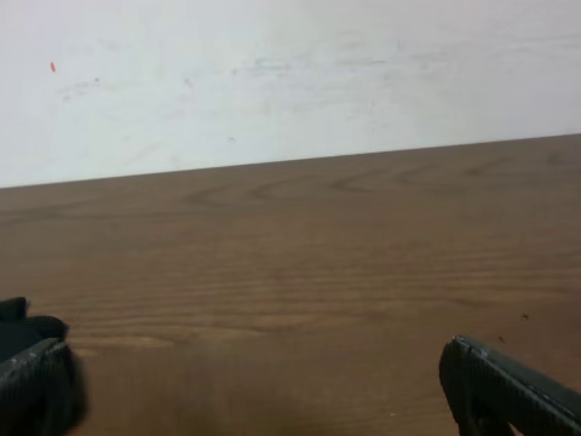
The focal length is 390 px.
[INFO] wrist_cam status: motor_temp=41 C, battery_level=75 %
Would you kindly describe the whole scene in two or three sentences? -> A brown wood-grained surface fills most of the view, and it looks bare. Behind it is a white area with some scuffs and a small reddish mark near the upper left. Dark parts, probably the gripper's, show at the lower left and lower right corners.
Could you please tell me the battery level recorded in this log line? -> 75 %
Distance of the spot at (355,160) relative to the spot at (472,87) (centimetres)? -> about 20.8 centimeters
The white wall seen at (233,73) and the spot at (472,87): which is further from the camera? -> the spot at (472,87)
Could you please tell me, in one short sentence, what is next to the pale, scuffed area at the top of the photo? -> A brown surface with a wood grain is next to it, just below it in the view.
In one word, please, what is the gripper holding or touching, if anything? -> Nothing
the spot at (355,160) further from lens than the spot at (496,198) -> yes
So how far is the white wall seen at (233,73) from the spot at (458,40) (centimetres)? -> about 32.6 centimeters
